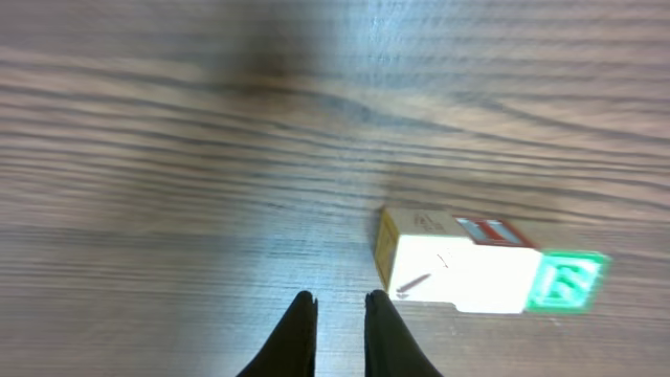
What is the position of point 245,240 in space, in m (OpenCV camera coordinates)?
(-0.042, 0.024, 0.158)

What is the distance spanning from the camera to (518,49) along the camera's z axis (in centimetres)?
13.9

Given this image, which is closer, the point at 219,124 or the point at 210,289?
the point at 219,124

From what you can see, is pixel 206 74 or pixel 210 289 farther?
pixel 210 289

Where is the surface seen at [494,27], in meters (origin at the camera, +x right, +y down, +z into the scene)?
(0.063, -0.065, 0.135)

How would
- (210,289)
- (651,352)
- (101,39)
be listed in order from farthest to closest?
(651,352) → (210,289) → (101,39)

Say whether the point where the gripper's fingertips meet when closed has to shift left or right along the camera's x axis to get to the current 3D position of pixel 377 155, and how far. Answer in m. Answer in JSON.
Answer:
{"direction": "right", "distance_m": 0.019}

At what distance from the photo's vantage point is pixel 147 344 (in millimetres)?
173

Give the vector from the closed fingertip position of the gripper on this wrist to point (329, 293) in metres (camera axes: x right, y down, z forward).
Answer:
(-0.003, 0.019, 0.077)

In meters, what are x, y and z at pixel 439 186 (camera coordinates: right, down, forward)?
(0.047, -0.001, 0.157)

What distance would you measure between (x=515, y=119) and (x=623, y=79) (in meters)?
0.05

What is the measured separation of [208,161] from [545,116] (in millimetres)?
148

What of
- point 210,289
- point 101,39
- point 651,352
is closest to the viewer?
point 101,39

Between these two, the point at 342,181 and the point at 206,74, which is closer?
the point at 206,74

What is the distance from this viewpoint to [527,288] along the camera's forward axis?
0.14m

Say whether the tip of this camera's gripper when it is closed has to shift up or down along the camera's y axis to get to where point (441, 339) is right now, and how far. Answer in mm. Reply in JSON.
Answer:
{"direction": "down", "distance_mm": 51}

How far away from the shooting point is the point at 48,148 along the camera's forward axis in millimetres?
136

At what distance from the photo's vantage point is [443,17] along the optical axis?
13.2 centimetres

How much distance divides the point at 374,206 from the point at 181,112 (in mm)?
91

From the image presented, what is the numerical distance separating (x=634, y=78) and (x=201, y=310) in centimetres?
22.7

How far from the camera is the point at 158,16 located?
0.12 metres

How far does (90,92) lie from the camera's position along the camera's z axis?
13.0 cm

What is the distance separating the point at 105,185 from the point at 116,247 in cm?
3.0

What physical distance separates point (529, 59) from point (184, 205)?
0.16 m

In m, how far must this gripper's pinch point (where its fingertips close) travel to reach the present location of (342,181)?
0.07

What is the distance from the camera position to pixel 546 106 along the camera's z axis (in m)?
0.15

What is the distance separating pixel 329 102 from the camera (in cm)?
14.0
